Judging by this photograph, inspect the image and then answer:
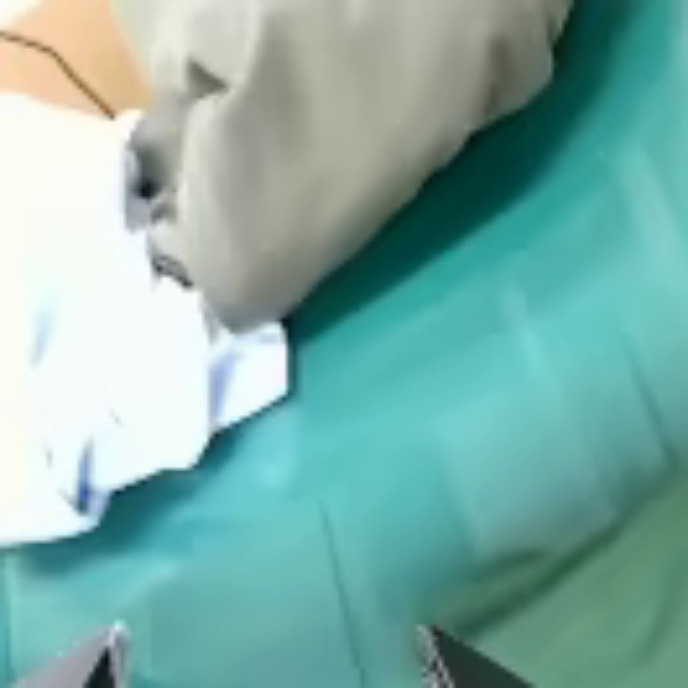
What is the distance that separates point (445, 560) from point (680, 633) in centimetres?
8.1

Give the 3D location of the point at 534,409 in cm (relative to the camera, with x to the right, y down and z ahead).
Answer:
(6.2, 2.2, 40.2)

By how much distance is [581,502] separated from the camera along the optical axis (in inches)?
14.85

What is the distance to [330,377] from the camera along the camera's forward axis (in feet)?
1.504

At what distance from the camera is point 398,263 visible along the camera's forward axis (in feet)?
1.514

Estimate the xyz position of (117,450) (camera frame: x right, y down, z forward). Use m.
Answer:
(-0.089, 0.042, 0.466)

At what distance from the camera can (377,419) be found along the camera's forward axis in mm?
437

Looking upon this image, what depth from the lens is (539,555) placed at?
0.378 m

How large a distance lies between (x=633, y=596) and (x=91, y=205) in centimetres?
28.1

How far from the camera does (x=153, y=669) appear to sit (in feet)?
1.478

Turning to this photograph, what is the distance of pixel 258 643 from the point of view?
427 mm

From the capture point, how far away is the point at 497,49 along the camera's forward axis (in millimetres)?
411

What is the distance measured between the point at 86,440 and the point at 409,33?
0.194 m

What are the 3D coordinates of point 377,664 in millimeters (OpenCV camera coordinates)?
(12, 107, 394)

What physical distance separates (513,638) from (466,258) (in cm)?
14.2

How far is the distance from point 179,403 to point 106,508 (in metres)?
0.074

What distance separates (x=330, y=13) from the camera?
1.369 feet

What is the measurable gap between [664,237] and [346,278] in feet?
0.408
